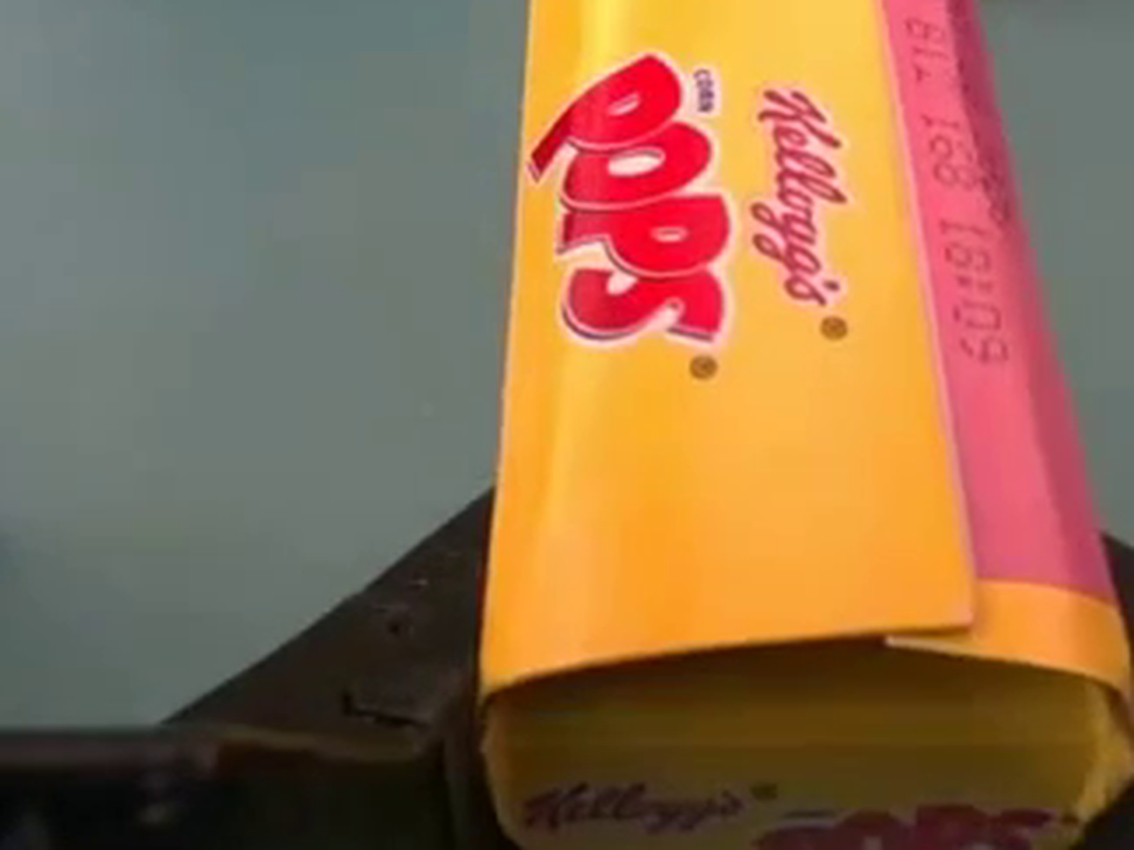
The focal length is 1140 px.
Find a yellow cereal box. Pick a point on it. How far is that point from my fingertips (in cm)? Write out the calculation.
Where the fingertips would meet: pixel (752, 499), depth: about 11.0 cm
Yellow cereal box: pixel (813, 690), depth: about 6.5 cm
Forward = object depth - fingertip depth = 6.5 - 11.0 = -4.5 cm
Right of the fingertips: about -0.1 cm
Down from the fingertips: about 0.3 cm
Distance = sqrt(forward^2 + right^2 + down^2) = sqrt((-4.5)^2 + (-0.1)^2 + 0.3^2) = 4.5 cm
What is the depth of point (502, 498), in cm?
7.3
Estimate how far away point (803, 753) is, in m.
0.067
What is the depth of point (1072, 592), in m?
0.065
